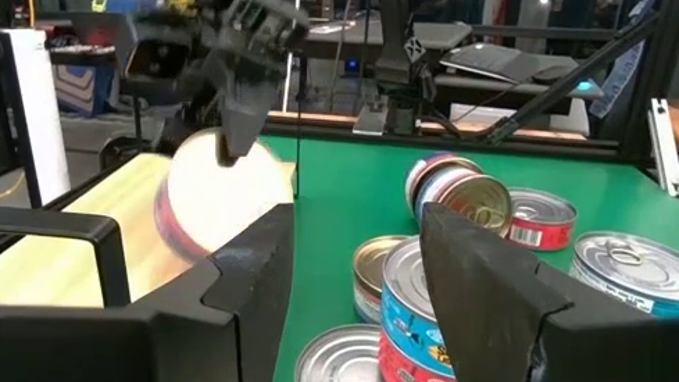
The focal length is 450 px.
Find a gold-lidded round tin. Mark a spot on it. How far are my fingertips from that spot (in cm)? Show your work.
Where the fingertips would meet: pixel (360, 223), depth ≈ 11.0 cm
Gold-lidded round tin: pixel (368, 257), depth ≈ 35.8 cm
Forward = object depth - fingertip depth = 35.8 - 11.0 = 24.8 cm
Right of the fingertips ≈ 2.9 cm
Down from the fingertips ≈ 7.1 cm
Straight-line distance = √(forward² + right² + down²) = √(24.8² + 2.9² + 7.1²) = 26.0 cm
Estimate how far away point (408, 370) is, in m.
0.226
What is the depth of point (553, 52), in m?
3.316
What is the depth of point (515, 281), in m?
0.066
